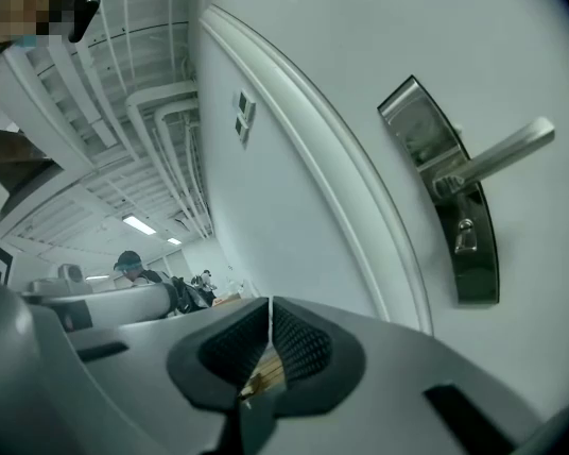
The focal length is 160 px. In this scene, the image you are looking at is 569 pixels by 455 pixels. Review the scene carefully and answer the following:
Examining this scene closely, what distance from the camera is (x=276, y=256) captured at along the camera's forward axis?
81.0cm

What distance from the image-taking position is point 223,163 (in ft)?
3.042

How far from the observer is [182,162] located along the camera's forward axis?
1628 mm

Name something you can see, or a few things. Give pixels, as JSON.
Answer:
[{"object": "lock plate", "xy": [447, 198]}]

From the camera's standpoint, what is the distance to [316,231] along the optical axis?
43.3cm

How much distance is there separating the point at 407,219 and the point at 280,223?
1.444 feet

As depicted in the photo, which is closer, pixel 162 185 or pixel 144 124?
pixel 144 124

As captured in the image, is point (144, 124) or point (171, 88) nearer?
point (171, 88)

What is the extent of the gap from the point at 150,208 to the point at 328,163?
9.852 ft

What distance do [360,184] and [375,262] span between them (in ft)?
0.481

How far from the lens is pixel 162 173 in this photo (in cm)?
140.4

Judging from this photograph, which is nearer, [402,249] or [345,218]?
[402,249]

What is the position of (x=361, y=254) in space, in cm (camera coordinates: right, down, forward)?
(14.9, 5.3, 29.7)

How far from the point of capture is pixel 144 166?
1.441 meters

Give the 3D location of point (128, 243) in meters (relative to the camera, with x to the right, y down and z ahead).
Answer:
(-3.050, 0.361, 2.367)

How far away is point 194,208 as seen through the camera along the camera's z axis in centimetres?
257.4

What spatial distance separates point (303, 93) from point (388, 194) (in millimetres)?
248

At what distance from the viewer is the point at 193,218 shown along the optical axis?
9.458 feet
